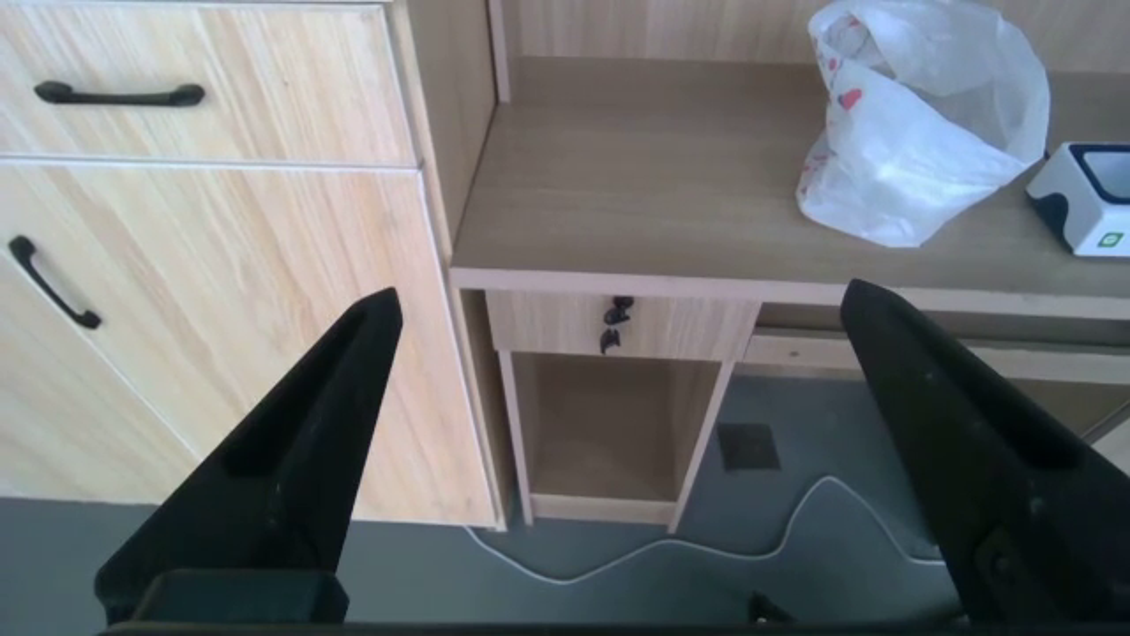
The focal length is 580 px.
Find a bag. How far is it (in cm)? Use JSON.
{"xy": [931, 69], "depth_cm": 68.8}
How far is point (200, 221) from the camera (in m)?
0.54
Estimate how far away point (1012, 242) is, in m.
0.60
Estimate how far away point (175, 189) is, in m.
0.51
